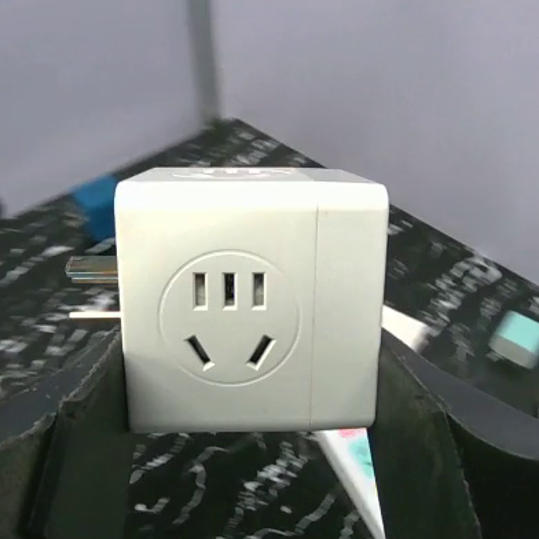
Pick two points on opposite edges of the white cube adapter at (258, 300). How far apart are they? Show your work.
Physical size: about 5.7 cm
Edges: (120, 300), (382, 300)
Size in pixels = 382 - 120 = 262 px
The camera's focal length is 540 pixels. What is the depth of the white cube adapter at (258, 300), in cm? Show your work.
Depth = focal length * physical size / size in pixels = 540 * 5.7 / 262 = 11.7 cm
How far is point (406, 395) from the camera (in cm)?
10.6
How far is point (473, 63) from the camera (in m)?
0.579
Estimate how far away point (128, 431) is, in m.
0.123
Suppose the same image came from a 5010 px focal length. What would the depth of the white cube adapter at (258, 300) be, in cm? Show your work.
Depth = focal length * physical size / size in pixels = 5010 * 5.7 / 262 = 109.0 cm
